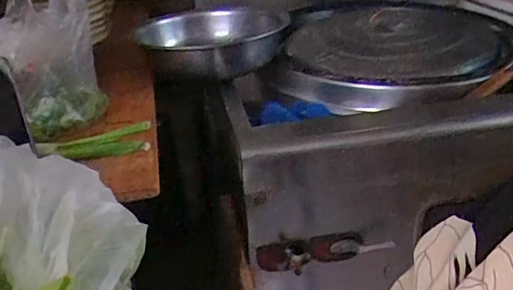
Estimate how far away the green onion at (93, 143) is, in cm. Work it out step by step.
Endpoints: (36, 152), (149, 128)
True size ≈ 16.9 cm
Size in pixels = √((149 − 36)² + (152 − 128)²) = 116 px
Focal length ≈ 490 px
Depth = focal length × true size / size in pixels = 490 × 16.9 / 116 = 71.4 cm
